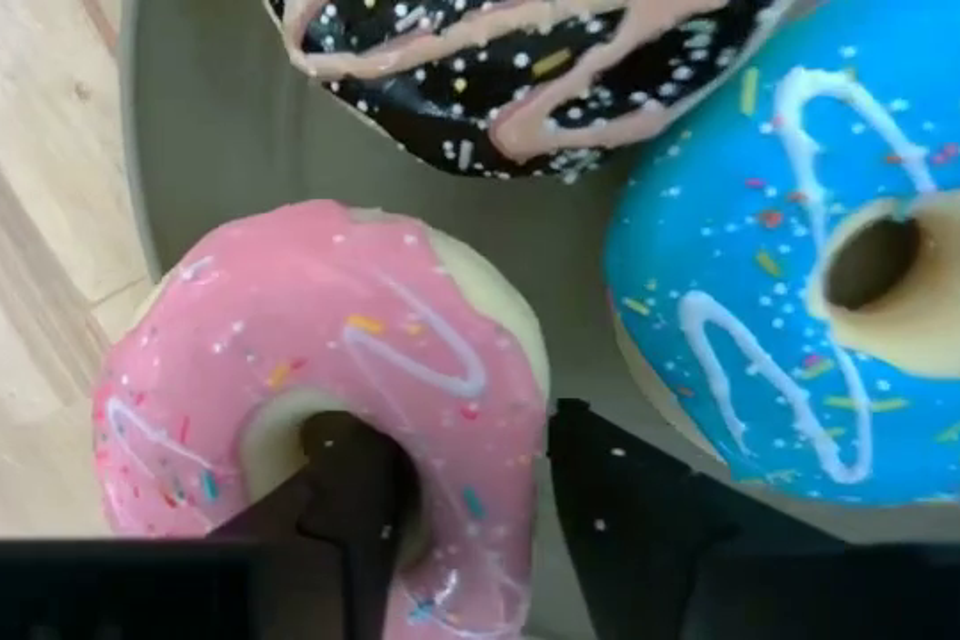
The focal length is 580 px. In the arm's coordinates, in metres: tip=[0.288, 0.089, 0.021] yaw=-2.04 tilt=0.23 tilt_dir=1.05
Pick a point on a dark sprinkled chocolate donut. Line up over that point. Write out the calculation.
Dark sprinkled chocolate donut: at (511, 86)
Spot straight below the gripper: (476, 419)
Error right in the image ≈ 0.004 m
Error up in the image ≈ 0.058 m
Image right, in the arm's axes = (cos(yaw), sin(yaw)) = (cos(-2.04), sin(-2.04)) = (-0.452, -0.892)
Image up, in the arm's axes = (-sin(yaw), cos(yaw)) = (0.892, -0.452)
Move = error right × image right + error up × image up = 0.004 × (-0.452, -0.892) + 0.058 × (0.892, -0.452) = (0.050, -0.030) m
Goal = tip + move = (0.288, 0.089) + (0.050, -0.030) = (0.338, 0.059) m
Length of the move = √(0.050² + (-0.030)²) = 0.058 m
Lined up before the move (within 0.02 m)? 0.058 ≥ 0.02, so no
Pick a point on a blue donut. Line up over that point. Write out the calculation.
Blue donut: at (827, 388)
Spot straight below the gripper: (476, 419)
Error right in the image ≈ 0.052 m
Error up in the image ≈ 0.017 m
Image right, in the arm's axes = (cos(yaw), sin(yaw)) = (cos(-2.04), sin(-2.04)) = (-0.452, -0.892)
Image up, in the arm's axes = (-sin(yaw), cos(yaw)) = (0.892, -0.452)
Move = error right × image right + error up × image up = 0.052 × (-0.452, -0.892) + 0.017 × (0.892, -0.452) = (-0.008, -0.054) m
Goal = tip + move = (0.288, 0.089) + (-0.008, -0.054) = (0.280, 0.035) m
Length of the move = √((-0.008)² + (-0.054)²) = 0.055 m
Lined up before the move (within 0.02 m)? 0.055 ≥ 0.02, so no
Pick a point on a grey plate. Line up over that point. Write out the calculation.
Grey plate: at (246, 143)
Spot straight below the gripper: (476, 419)
Error right in the image ≈ -0.053 m
Error up in the image ≈ 0.048 m
Image right, in the arm's axes = (cos(yaw), sin(yaw)) = (cos(-2.04), sin(-2.04)) = (-0.452, -0.892)
Image up, in the arm's axes = (-sin(yaw), cos(yaw)) = (0.892, -0.452)
Move = error right × image right + error up × image up = -0.053 × (-0.452, -0.892) + 0.048 × (0.892, -0.452) = (0.067, 0.026) m
Goal = tip + move = (0.288, 0.089) + (0.067, 0.026) = (0.355, 0.115) m
Length of the move = √(0.067² + 0.026²) = 0.072 m
Lined up before the move (within 0.02 m)? 0.072 ≥ 0.02, so no
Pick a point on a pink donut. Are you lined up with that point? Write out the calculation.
Pink donut: at (329, 310)
Spot straight below the gripper: (476, 419)
Error right in the image ≈ -0.016 m
Error up in the image ≈ 0.030 m
Image right, in the arm's axes = (cos(yaw), sin(yaw)) = (cos(-2.04), sin(-2.04)) = (-0.452, -0.892)
Image up, in the arm's axes = (-sin(yaw), cos(yaw)) = (0.892, -0.452)
Move = error right × image right + error up × image up = -0.016 × (-0.452, -0.892) + 0.030 × (0.892, -0.452) = (0.034, 0.001) m
Goal = tip + move = (0.288, 0.089) + (0.034, 0.001) = (0.322, 0.090) m
Length of the move = √(0.034² + 0.001²) = 0.034 m
Lined up (within 0.02 m)? 0.034 ≥ 0.02, so no
